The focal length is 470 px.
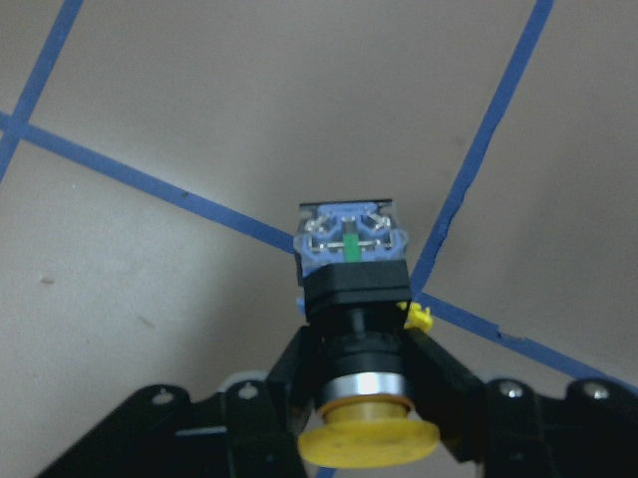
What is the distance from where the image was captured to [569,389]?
107mm

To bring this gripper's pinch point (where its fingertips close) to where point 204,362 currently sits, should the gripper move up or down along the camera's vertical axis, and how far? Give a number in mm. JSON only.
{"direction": "down", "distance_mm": 33}

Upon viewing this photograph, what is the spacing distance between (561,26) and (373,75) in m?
0.109

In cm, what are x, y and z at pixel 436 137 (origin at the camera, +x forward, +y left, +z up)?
(26.0, -6.1, 5.6)

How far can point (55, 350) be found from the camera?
264 mm

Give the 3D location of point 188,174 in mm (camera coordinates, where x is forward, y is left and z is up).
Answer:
(261, 77, 35)

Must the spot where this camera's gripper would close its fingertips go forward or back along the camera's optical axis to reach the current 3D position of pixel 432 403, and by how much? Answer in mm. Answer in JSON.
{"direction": "back", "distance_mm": 37}

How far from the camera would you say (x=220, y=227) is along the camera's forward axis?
0.859ft

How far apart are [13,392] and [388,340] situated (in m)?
0.245

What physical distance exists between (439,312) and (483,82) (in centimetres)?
13.1

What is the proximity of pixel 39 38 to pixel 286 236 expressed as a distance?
177mm

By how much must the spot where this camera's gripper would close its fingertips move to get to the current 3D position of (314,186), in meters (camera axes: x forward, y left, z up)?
(0.102, 0.018, 0.067)

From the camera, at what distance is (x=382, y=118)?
26.0 cm

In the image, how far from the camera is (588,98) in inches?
10.24

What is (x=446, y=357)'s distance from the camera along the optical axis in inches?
5.08

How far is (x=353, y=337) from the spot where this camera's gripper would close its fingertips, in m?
0.031

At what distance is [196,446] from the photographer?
0.322 feet

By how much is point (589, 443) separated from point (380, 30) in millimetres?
230

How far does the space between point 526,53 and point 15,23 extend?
28.6 centimetres

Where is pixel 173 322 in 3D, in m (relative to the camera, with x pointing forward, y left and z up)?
(0.263, 0.086, -0.048)

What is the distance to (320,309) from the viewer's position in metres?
0.138

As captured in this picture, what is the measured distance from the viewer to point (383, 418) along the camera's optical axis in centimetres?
11.9
